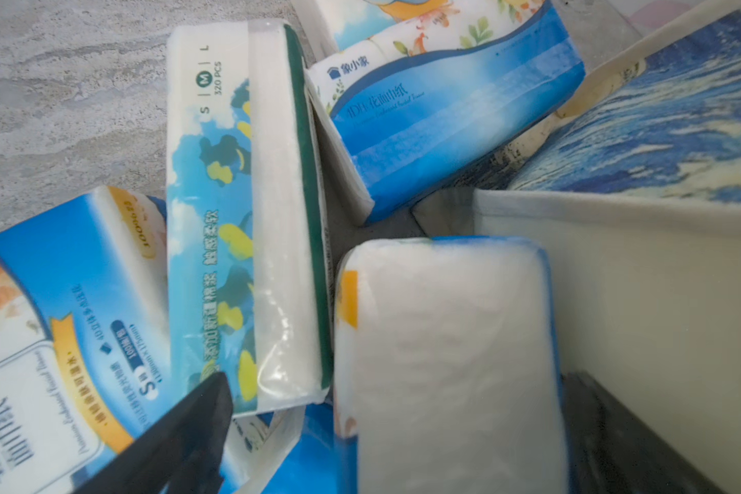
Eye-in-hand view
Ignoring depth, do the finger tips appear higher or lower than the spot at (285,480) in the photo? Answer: higher
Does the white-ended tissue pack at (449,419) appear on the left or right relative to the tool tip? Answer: right
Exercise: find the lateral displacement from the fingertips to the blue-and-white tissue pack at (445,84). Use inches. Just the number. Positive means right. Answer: +0.7
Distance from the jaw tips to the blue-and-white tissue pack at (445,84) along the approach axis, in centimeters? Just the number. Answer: 10.4
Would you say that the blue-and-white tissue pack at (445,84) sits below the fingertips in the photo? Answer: no
